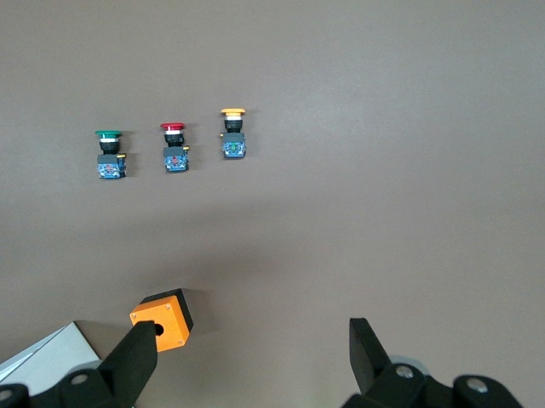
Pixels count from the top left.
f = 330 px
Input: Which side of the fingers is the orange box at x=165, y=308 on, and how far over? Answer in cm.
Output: 16.2 cm to the left
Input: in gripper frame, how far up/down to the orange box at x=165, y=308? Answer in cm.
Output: 14.9 cm down
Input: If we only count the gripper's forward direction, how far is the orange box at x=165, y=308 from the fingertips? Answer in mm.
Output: 356 mm
